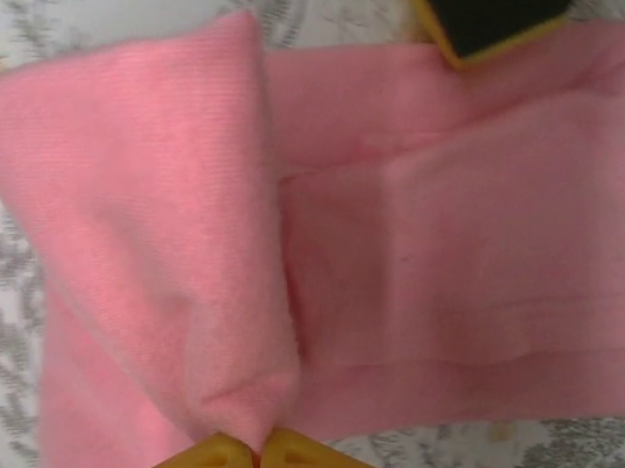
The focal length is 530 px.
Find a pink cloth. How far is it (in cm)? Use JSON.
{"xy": [323, 242], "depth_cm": 20.3}
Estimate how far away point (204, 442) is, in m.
0.086
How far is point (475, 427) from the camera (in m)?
0.248
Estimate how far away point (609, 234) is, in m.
0.222
